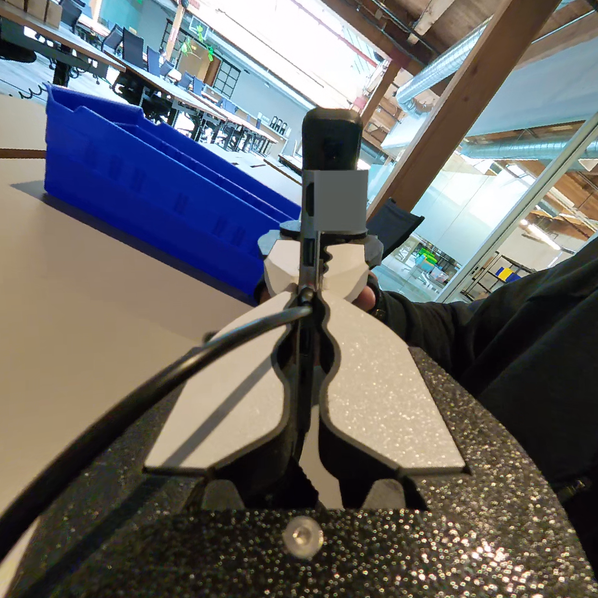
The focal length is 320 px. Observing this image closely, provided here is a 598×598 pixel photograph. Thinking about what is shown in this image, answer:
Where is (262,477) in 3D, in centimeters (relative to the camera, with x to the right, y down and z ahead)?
(-0.8, 4.0, 6.9)

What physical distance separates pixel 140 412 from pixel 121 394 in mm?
153

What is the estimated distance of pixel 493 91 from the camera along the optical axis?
1540mm

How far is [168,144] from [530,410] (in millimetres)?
587

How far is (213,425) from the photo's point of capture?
0.232ft

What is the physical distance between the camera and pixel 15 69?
10.933 ft

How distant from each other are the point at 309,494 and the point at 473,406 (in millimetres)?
170

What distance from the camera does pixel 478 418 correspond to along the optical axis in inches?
2.85

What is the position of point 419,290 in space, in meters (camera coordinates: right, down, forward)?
(1.710, -0.093, 4.461)

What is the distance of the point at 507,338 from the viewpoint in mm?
359

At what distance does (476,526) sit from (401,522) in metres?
0.015

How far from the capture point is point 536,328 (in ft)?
1.133

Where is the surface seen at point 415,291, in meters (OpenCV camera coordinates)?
(1.639, -0.082, 4.450)

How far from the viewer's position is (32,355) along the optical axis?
0.190m

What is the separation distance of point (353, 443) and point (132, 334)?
9.05 inches

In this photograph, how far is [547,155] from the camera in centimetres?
348.3

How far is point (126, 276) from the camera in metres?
0.307
